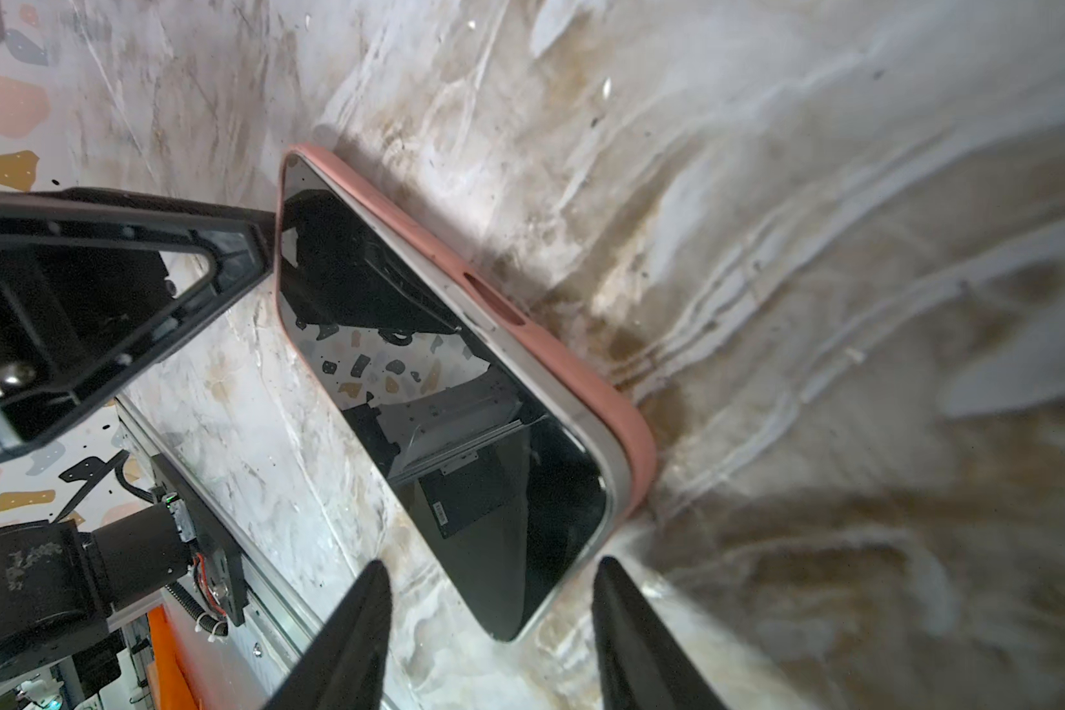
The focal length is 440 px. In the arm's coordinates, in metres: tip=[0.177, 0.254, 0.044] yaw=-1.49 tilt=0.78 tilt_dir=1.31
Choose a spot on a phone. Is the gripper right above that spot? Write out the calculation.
Phone: at (511, 448)
Going straight down, the gripper lands at: (513, 561)
Error right in the picture ≈ -0.001 m
Error up in the picture ≈ 0.026 m
Picture right, in the arm's axes = (cos(yaw), sin(yaw)) = (cos(-1.49), sin(-1.49)) = (0.081, -0.997)
Picture up, in the arm's axes = (-sin(yaw), cos(yaw)) = (0.997, 0.081)
Move = error right × picture right + error up × picture up = -0.001 × (0.081, -0.997) + 0.026 × (0.997, 0.081) = (0.026, 0.003) m
Goal = tip + move = (0.177, 0.254) + (0.026, 0.003) = (0.203, 0.257) m
Length of the move = √(0.026² + 0.003²) = 0.026 m
Lined up (within 0.02 m)? 0.026 ≥ 0.02, so no
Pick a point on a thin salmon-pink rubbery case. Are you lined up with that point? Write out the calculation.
Thin salmon-pink rubbery case: at (598, 395)
Going straight down, the gripper lands at: (513, 561)
Error right in the picture ≈ 0.014 m
Error up in the picture ≈ 0.039 m
Picture right, in the arm's axes = (cos(yaw), sin(yaw)) = (cos(-1.49), sin(-1.49)) = (0.081, -0.997)
Picture up, in the arm's axes = (-sin(yaw), cos(yaw)) = (0.997, 0.081)
Move = error right × picture right + error up × picture up = 0.014 × (0.081, -0.997) + 0.039 × (0.997, 0.081) = (0.040, -0.011) m
Goal = tip + move = (0.177, 0.254) + (0.040, -0.011) = (0.217, 0.243) m
Length of the move = √(0.040² + (-0.011)²) = 0.041 m
Lined up (within 0.02 m)? 0.041 ≥ 0.02, so no
